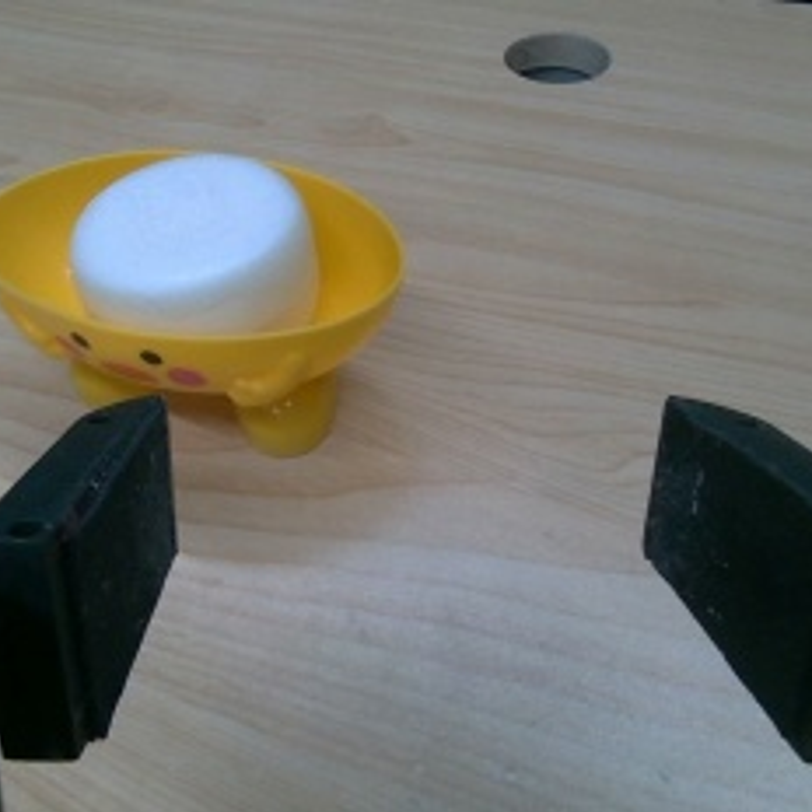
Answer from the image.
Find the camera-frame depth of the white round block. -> 192mm
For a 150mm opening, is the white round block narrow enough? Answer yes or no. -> yes
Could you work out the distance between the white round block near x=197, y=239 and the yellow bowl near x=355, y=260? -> 46mm
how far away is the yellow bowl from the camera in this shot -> 214mm
